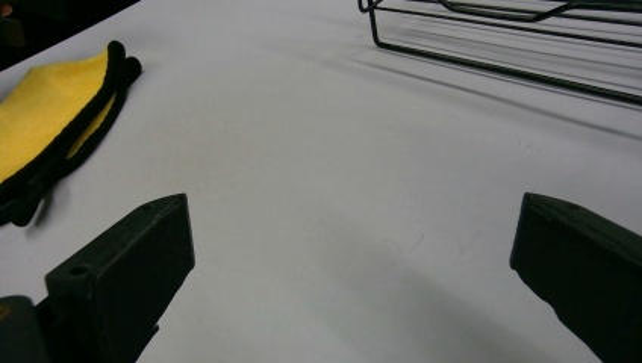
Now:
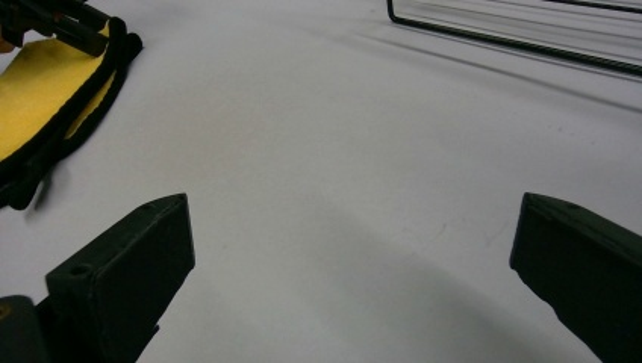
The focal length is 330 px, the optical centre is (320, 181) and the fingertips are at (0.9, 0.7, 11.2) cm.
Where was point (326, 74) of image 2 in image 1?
[315, 96]
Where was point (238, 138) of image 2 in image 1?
[232, 156]
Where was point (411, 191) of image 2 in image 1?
[392, 204]
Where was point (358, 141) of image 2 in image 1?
[344, 158]
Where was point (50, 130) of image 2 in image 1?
[53, 150]
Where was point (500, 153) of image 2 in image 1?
[474, 168]
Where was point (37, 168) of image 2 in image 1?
[39, 186]
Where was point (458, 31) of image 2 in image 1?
[439, 55]
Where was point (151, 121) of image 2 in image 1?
[149, 141]
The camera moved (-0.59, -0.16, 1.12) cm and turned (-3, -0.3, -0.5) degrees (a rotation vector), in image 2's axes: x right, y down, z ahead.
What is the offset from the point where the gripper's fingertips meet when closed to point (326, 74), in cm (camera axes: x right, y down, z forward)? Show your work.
Match in image 1: (315, 96)
Lens distortion: small
Without the rotation = (315, 96) rotated by (3, 0.3, 0.5) degrees = (317, 77)
Shift in x = 317 - 326 = -9 px, too small to triangulate
Depth by eye: about 23.8 cm
Right of the camera = (x - centre x) * depth / focal length = (326 - 320) * 23.8 / 330 = 0.4 cm
Down from the camera = (y - centre y) * depth / focal length = (74 - 181) * 23.8 / 330 = -7.7 cm
Offset = (right, down, depth) - fingertips = (0.4, -7.7, 23.8) - (0.9, 0.7, 11.2) = (-0.5, -8.4, 12.6) cm
Is that point where the fingertips would close? no
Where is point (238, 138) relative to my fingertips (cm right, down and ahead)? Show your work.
Match in image 1: (232, 156)
Lens distortion: small
Without the rotation = (232, 156) rotated by (3, 0.3, 0.5) degrees = (234, 138)
Shift in x = 234 - 238 = -4 px, too small to triangulate
Depth by eye: about 21.9 cm
Right of the camera = (x - centre x) * depth / focal length = (238 - 320) * 21.9 / 330 = -5.4 cm
Down from the camera = (y - centre y) * depth / focal length = (138 - 181) * 21.9 / 330 = -2.9 cm
Offset = (right, down, depth) - fingertips = (-5.4, -2.9, 21.9) - (0.9, 0.7, 11.2) = (-6.3, -3.6, 10.7) cm
Is that point where the fingertips would close? no
